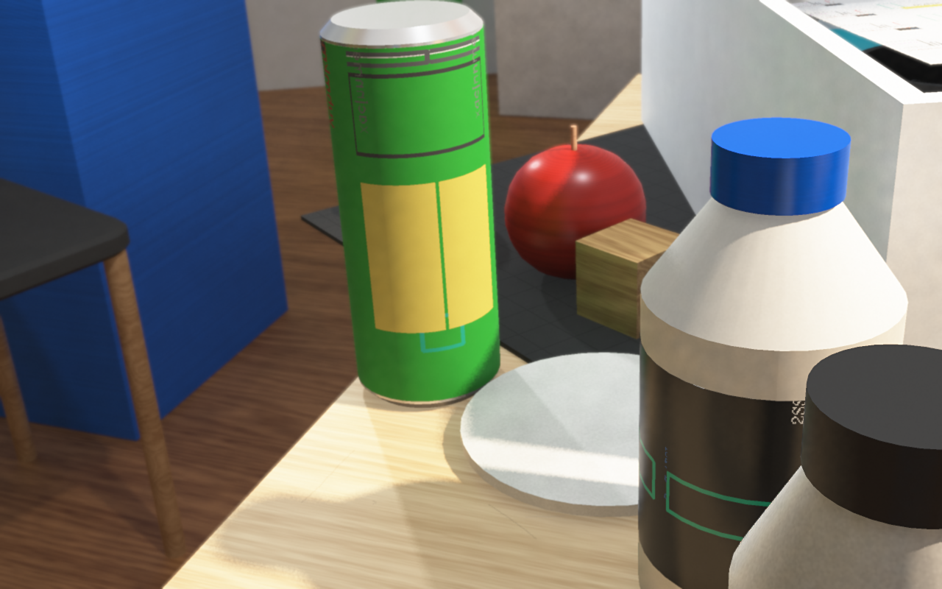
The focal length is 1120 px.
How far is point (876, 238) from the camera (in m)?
0.304
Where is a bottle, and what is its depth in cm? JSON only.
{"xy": [747, 340], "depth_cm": 24.1}
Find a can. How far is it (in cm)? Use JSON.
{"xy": [415, 197], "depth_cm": 36.0}
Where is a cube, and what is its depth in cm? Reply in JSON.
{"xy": [617, 272], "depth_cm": 42.7}
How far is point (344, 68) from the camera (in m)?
0.348
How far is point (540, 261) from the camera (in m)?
0.466
